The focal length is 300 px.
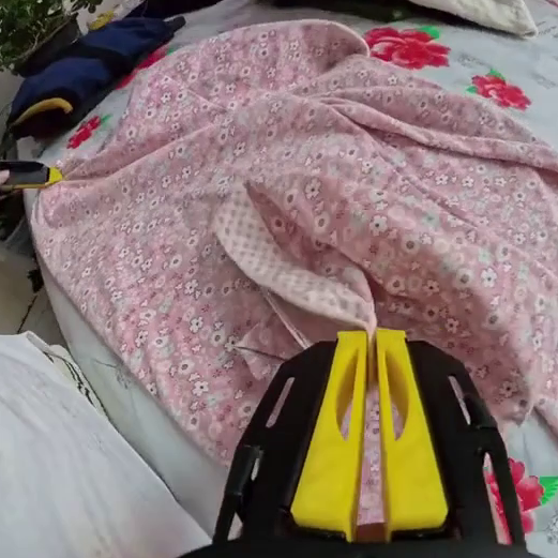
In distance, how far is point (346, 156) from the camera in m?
0.266

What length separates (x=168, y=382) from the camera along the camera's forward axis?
0.242 meters

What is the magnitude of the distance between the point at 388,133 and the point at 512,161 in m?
0.132

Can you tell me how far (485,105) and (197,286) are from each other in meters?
0.344

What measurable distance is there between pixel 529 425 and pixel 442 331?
0.356ft

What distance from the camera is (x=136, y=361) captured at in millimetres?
252

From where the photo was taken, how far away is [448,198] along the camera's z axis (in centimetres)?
23.7

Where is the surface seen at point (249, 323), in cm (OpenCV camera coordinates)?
(-2.4, 3.5, 24.2)

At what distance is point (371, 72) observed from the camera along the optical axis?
0.305 m

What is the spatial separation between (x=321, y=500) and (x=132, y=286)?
0.282 m

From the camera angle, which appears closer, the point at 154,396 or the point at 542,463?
the point at 542,463

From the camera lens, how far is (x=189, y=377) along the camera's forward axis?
0.789 feet

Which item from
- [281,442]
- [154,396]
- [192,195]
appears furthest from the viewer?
[192,195]

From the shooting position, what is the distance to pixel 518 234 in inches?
8.34

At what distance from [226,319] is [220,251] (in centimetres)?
6.4

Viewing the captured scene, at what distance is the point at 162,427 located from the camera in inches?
9.22

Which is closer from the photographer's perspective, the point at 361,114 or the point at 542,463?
the point at 542,463

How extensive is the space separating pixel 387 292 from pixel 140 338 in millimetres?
214

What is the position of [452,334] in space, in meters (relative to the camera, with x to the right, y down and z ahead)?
(0.120, 0.036, 0.183)

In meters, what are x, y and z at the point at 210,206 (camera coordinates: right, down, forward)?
(-0.068, -0.071, 0.296)

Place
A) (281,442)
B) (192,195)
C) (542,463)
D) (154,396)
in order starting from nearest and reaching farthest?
(281,442)
(542,463)
(154,396)
(192,195)

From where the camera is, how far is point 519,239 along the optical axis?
0.210 meters

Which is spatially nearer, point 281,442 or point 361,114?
point 281,442
